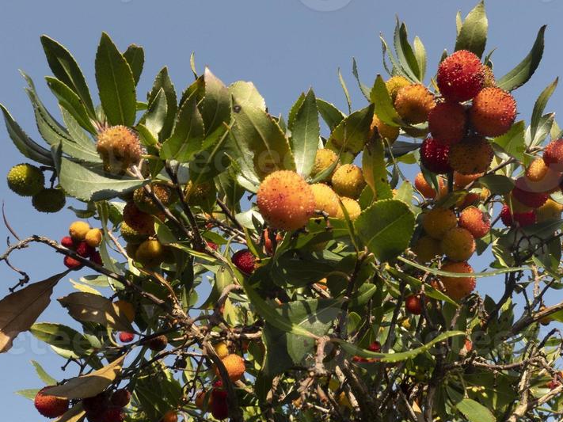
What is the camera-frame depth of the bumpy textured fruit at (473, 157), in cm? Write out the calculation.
Edges: (448, 155), (493, 155)
Real span parallel to the image plane ≈ 2.2 cm
Span in the image = 493 - 448 = 45 px
Focal length ≈ 670 px
Distance = focal length * real span / span in the image = 670 * 2.2 / 45 = 32.8 cm
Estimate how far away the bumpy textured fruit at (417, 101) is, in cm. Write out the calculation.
Edges: (393, 104), (435, 104)
Real span parallel to the image plane ≈ 2.1 cm
Span in the image = 435 - 393 = 42 px
Distance = focal length * real span / span in the image = 670 * 2.1 / 42 = 33.5 cm
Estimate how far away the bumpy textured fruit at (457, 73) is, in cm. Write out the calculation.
Edges: (461, 50), (461, 102)
Real span parallel to the image plane ≈ 2.5 cm
Span in the image = 102 - 50 = 52 px
Distance = focal length * real span / span in the image = 670 * 2.5 / 52 = 32.2 cm
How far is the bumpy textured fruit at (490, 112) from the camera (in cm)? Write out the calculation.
Edges: (493, 86), (493, 137)
Real span parallel to the image plane ≈ 2.4 cm
Span in the image = 137 - 86 = 51 px
Distance = focal length * real span / span in the image = 670 * 2.4 / 51 = 31.5 cm
